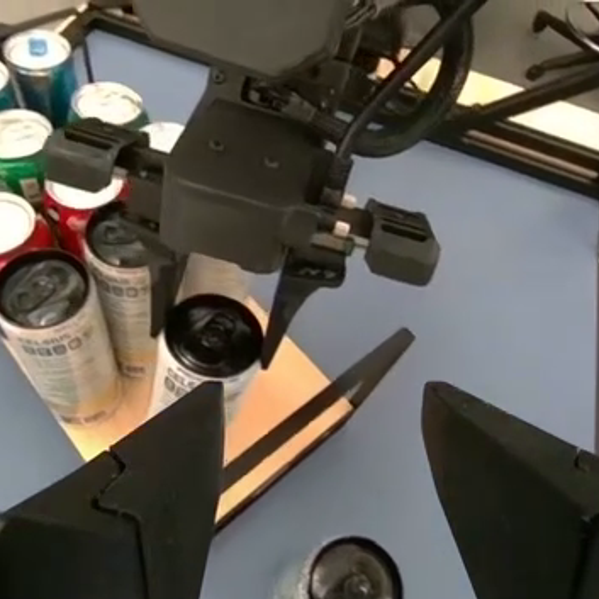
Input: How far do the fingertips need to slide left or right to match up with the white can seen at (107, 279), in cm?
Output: Left by 11.4 cm.
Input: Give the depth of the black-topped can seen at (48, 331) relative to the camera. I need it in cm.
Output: About 30.8 cm.
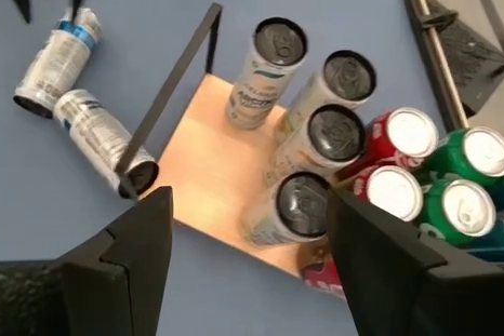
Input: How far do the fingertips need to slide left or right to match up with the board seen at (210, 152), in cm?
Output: Left by 2.4 cm.
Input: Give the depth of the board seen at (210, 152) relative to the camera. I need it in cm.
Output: About 44.5 cm.
